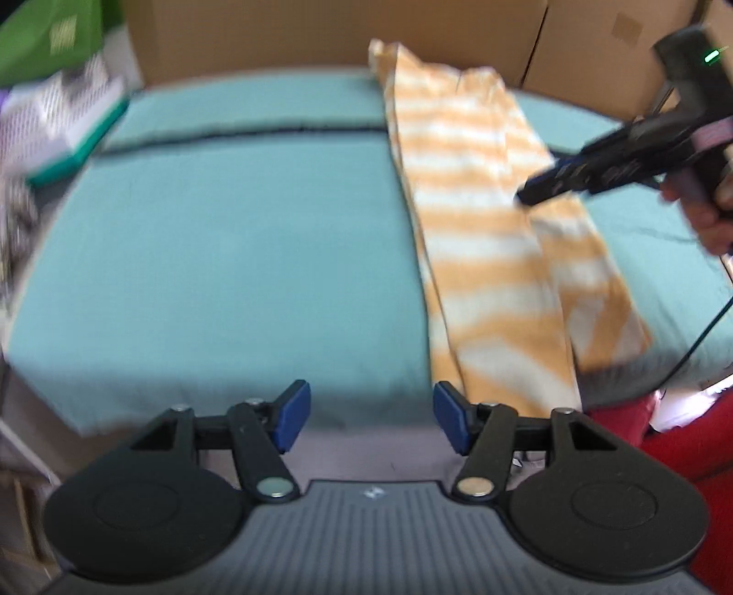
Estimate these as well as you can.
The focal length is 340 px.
- Find a teal table cover. Give the pixel, then the depth in meters. (Use "absent" if it's out of view.)
- (238, 247), 0.247 meters
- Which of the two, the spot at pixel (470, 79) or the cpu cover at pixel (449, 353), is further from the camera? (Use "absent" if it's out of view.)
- absent
